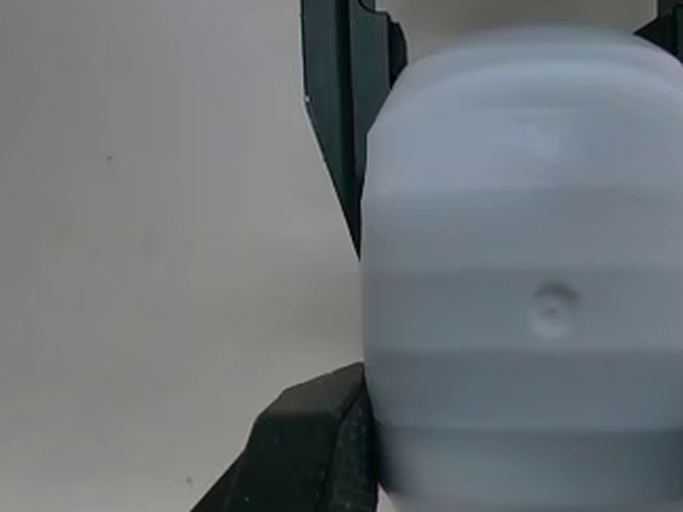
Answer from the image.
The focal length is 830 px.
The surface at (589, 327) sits eight centimetres from the camera.
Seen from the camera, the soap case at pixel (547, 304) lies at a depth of eight centimetres.
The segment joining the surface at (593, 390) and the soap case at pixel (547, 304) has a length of one centimetre.
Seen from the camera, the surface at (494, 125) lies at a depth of eight centimetres.
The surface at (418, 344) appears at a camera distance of nine centimetres.
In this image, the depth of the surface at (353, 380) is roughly nine centimetres.
